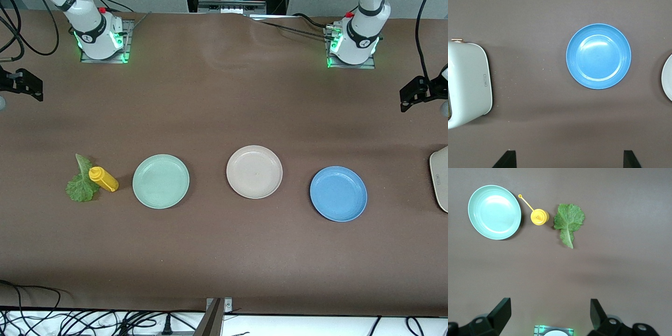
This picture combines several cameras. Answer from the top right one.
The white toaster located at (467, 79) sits 43 centimeters from the gripper's fingertips.
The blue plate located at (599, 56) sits 44 centimeters from the gripper's fingertips.
